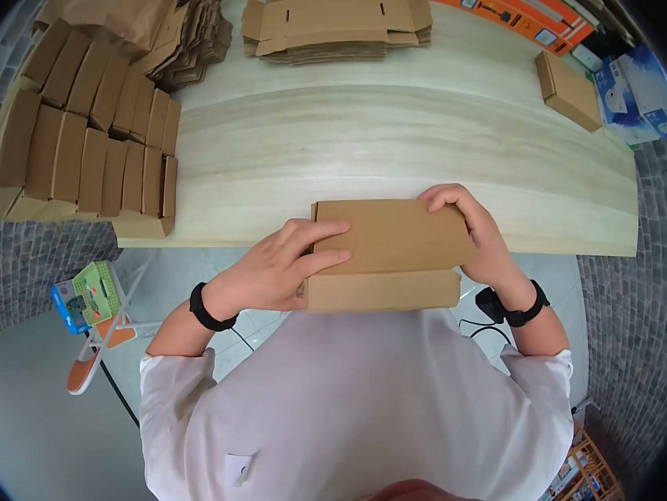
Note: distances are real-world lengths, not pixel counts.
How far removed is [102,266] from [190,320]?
2.924ft

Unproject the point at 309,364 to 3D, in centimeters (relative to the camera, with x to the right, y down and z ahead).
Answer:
(-2.1, 10.3, 21.6)

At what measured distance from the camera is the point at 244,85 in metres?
0.330

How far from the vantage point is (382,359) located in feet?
0.699

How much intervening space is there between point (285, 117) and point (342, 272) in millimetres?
244

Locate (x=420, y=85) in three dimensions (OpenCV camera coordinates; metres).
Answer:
(0.129, -0.237, 0.302)

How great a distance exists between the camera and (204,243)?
378 millimetres

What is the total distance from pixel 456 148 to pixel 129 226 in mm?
538

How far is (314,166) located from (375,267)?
177mm

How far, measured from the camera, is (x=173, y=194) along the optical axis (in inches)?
14.19

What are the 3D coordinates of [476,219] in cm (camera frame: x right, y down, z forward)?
(15.9, -3.5, 25.2)

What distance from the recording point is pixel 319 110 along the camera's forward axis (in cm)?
32.8

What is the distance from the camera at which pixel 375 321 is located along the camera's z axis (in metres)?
0.274

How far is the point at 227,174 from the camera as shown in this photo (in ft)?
1.176

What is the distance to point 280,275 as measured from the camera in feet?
0.889

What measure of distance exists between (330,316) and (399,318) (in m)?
0.082

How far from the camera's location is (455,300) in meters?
0.225

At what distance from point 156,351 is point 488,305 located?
49.4cm
